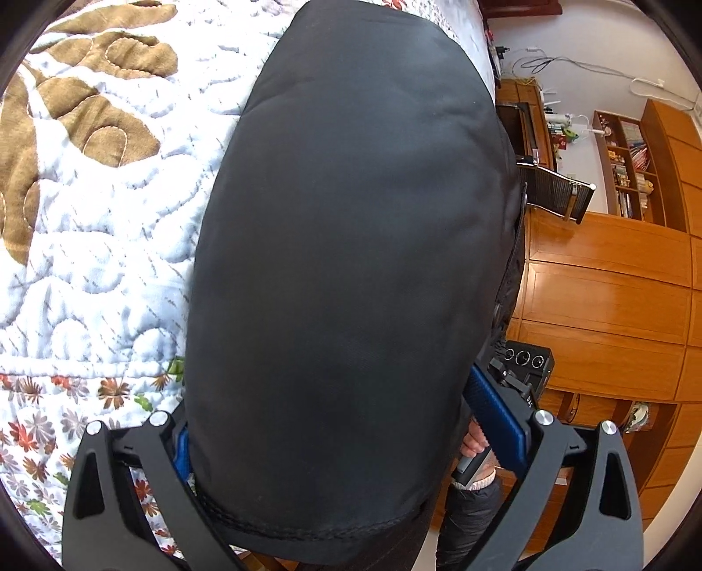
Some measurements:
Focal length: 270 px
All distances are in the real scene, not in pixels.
Point [538, 195] to point [520, 130], how far?

42.8 cm

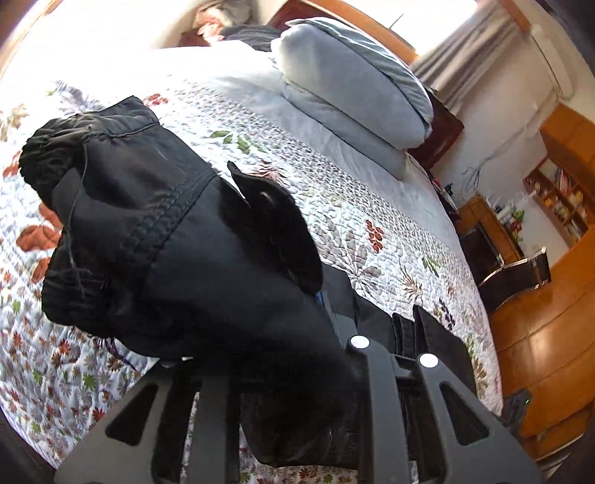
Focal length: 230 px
Point [450, 195] to point [373, 252], how far?

196.2 cm

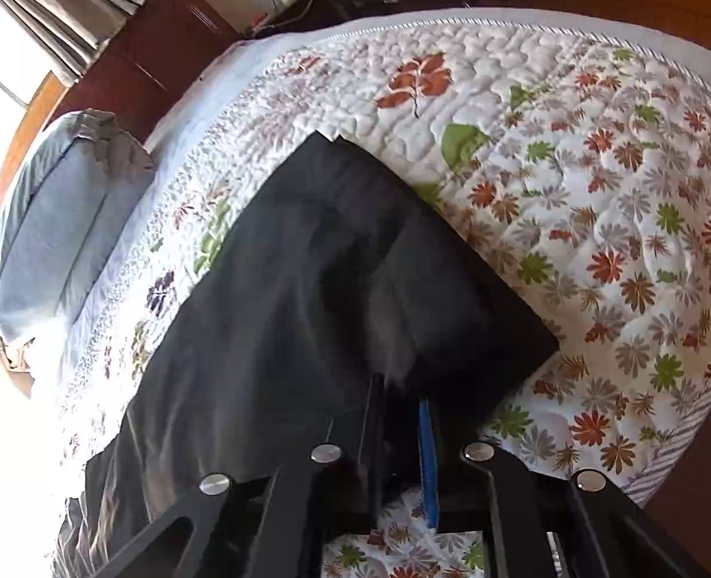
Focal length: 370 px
Point [474, 190] to point [501, 30], how far?

18.3 cm

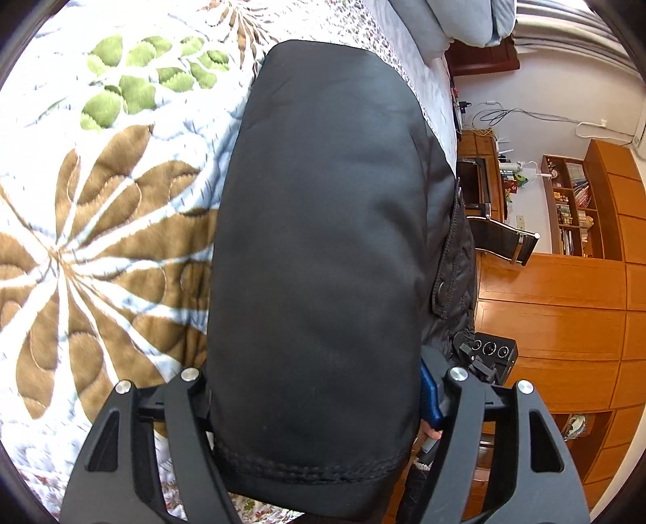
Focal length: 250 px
Point [164, 270] to point [411, 208], how far?

10.7 cm

